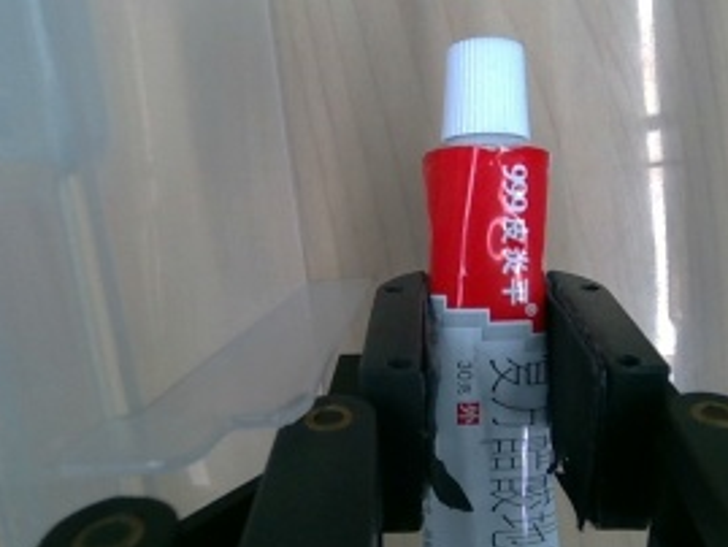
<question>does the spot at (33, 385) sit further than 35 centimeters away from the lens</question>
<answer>No.</answer>
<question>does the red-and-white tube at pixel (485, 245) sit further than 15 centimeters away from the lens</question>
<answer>No.</answer>
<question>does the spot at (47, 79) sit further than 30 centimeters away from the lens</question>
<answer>No.</answer>
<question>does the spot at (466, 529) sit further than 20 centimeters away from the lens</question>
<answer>No.</answer>
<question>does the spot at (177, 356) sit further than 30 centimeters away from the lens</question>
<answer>No.</answer>
